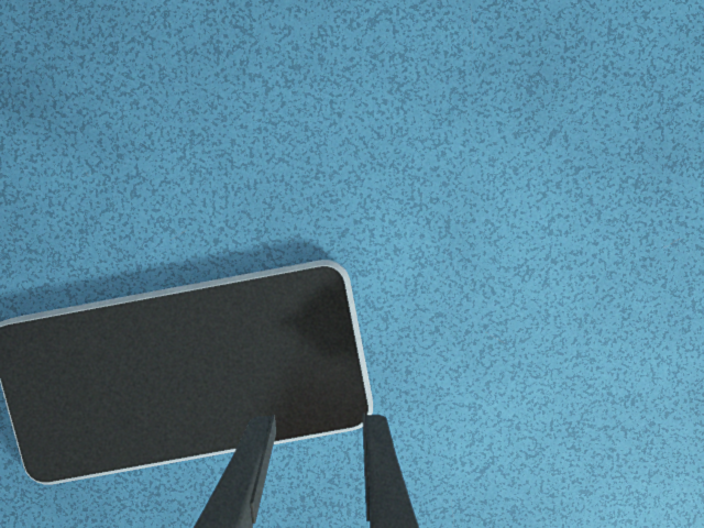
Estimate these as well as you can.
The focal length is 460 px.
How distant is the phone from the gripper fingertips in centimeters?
Approximately 8.5 centimeters.
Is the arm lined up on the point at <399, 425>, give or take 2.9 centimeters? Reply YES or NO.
NO.
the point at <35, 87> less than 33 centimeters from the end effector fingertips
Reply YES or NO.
YES.
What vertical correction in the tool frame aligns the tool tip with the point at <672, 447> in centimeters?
5.7 centimeters down.
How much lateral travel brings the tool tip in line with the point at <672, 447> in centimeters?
14.8 centimeters to the right.
